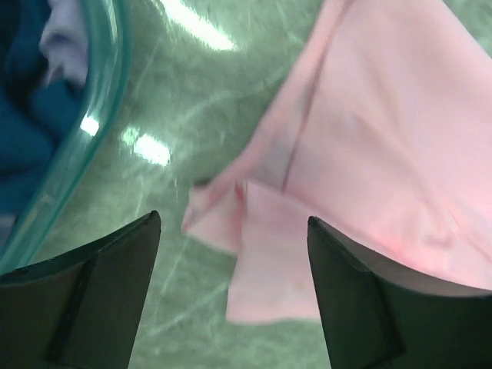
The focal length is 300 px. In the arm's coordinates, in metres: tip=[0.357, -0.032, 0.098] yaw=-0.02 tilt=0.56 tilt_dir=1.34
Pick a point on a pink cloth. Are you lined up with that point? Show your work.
Pink cloth: pixel (371, 142)
Going straight down, the gripper lands at: (223, 171)
Offset right in the picture ≈ 0.117 m
Offset up in the picture ≈ 0.021 m
Picture right, in the arm's axes = (cos(yaw), sin(yaw)) = (cos(-0.02), sin(-0.02)) = (1.000, -0.020)
Picture up, in the arm's axes = (-sin(yaw), cos(yaw)) = (0.020, 1.000)
Move = offset right × picture right + offset up × picture up = 0.117 × (1.000, -0.020) + 0.021 × (0.020, 1.000) = (0.117, 0.019) m
Target = tip + move = (0.357, -0.032) + (0.117, 0.019) = (0.474, -0.013) m
Length of the move = √(0.117² + 0.019²) = 0.119 m
Lined up (within 0.02 m)? 0.119 ≥ 0.02, so no
